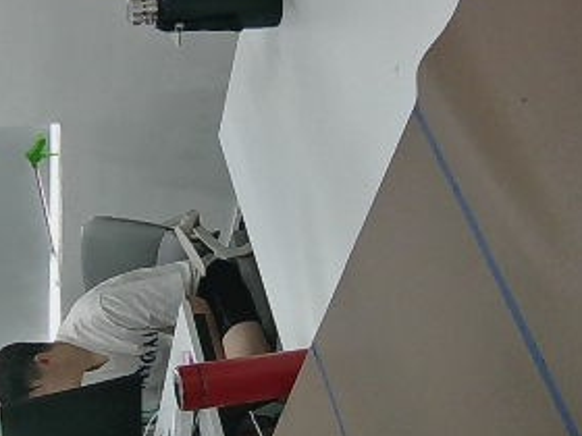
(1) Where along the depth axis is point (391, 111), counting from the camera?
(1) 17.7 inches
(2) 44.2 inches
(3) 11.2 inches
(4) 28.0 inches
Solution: (2)
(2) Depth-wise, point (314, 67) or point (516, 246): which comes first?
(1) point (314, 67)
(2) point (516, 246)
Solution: (2)
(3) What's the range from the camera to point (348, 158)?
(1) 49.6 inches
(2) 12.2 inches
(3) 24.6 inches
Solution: (1)
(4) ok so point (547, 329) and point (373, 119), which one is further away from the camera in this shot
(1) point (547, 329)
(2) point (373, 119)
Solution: (2)
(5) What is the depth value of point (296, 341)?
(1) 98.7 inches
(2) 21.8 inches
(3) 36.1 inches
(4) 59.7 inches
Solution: (4)
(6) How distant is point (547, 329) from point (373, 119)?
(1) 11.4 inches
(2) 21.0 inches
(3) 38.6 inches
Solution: (2)
